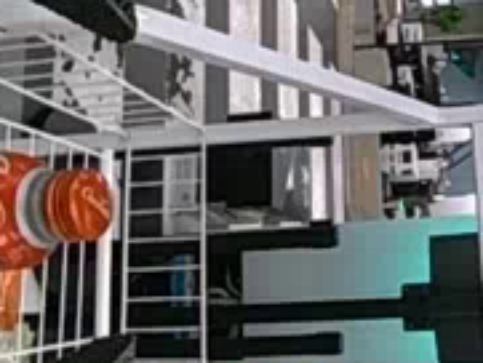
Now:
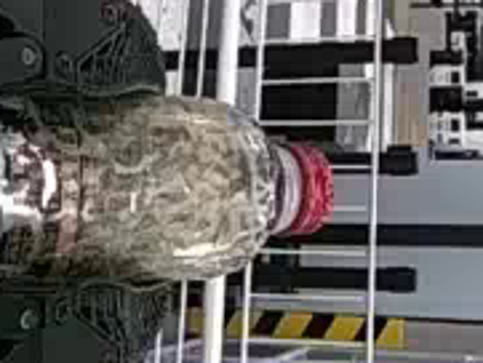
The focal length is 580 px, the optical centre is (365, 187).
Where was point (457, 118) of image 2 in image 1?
[408, 150]
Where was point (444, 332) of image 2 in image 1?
out of view
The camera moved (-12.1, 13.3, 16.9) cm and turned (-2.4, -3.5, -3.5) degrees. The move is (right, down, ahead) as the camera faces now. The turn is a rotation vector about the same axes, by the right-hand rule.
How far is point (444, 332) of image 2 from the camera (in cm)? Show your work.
Match in image 1: out of view, so can't triangulate
Depth ≈ 192.6 cm
